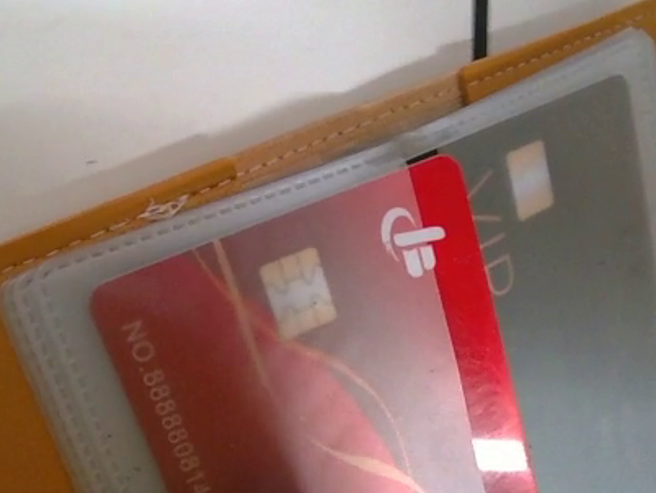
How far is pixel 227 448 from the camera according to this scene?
8.5cm

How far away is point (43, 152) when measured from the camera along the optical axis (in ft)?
0.267

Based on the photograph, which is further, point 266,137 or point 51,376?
point 266,137

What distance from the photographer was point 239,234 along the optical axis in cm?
8.5

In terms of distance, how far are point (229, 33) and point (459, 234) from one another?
0.146 ft

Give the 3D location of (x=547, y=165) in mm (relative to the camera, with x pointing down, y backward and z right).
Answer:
(-13, -110, 36)

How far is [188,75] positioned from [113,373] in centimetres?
4.3

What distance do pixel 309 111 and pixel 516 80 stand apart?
3.7 centimetres

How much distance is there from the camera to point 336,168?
0.093 meters

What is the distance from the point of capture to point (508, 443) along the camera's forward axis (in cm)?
10.5

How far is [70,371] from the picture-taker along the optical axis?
0.251 feet

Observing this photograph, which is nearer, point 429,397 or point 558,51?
point 429,397

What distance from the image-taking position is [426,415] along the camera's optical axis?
0.097 metres

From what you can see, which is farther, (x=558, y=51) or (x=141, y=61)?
(x=558, y=51)

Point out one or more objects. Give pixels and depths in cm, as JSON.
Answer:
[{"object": "thin red plastic credit card", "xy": [294, 382], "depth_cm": 8.8}]

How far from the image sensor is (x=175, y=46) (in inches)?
3.57

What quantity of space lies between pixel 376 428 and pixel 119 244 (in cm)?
4.5

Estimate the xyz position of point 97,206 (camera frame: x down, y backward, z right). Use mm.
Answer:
(-5, -84, -30)
